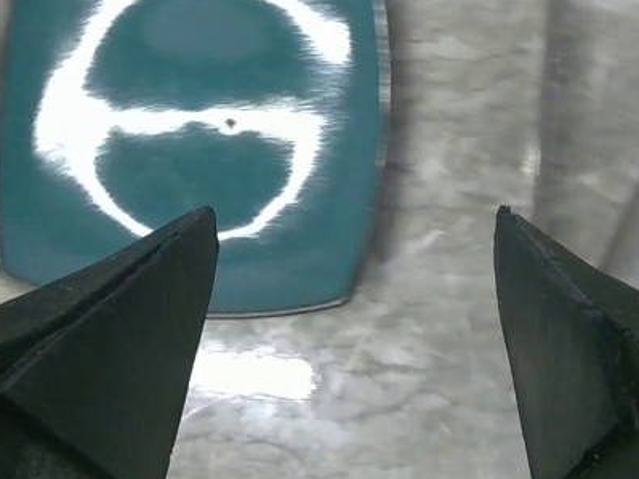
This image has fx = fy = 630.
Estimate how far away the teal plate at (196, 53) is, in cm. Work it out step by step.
Real span ≈ 18.1 cm
Edge pixels: (3, 91), (383, 125)
Span in the image = sqrt((383 - 3)^2 + (125 - 91)^2) = 382 px
Depth = focal length * real span / span in the image = 630 * 18.1 / 382 = 29.9 cm
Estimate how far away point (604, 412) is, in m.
0.07
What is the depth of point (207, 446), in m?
0.29
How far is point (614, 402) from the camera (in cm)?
7.2
